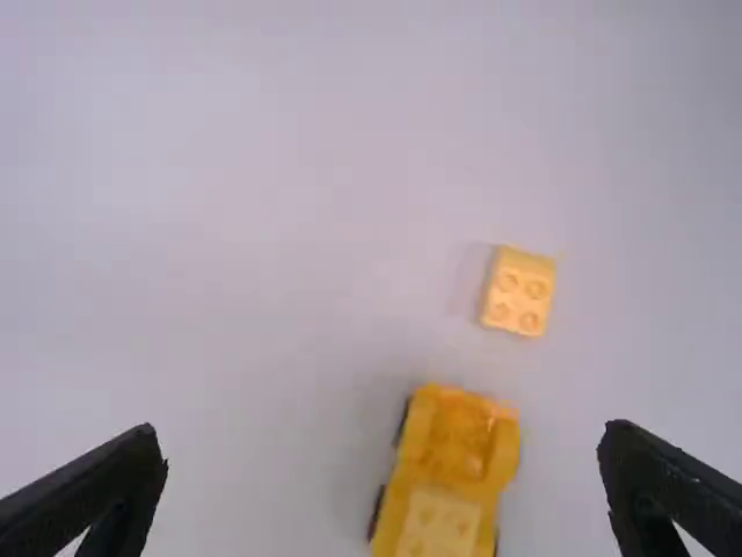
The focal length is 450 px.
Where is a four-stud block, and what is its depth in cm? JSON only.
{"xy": [518, 291], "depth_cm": 22.2}
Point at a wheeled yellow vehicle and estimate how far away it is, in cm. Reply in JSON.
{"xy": [452, 458], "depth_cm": 20.6}
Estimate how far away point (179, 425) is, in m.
0.24
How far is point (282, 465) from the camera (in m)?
0.23
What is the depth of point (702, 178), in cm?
24.6
